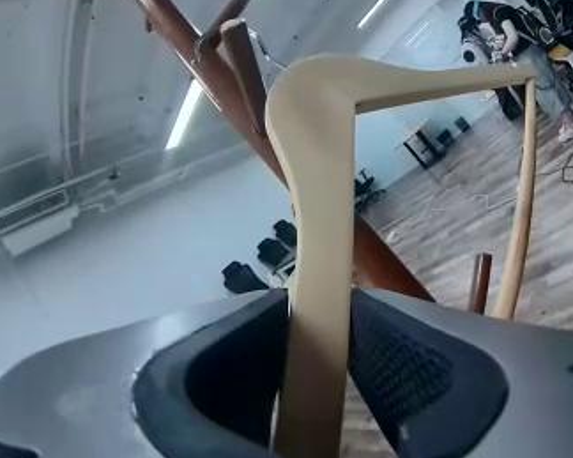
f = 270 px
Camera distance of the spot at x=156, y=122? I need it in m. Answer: About 3.607 m
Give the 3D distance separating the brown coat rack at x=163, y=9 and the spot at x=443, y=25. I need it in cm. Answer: About 581.2 cm
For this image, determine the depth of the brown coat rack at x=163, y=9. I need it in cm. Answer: About 20.6 cm
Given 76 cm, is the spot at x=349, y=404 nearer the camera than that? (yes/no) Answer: No
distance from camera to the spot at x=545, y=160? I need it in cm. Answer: About 171.8 cm
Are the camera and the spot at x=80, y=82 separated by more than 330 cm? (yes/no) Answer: No
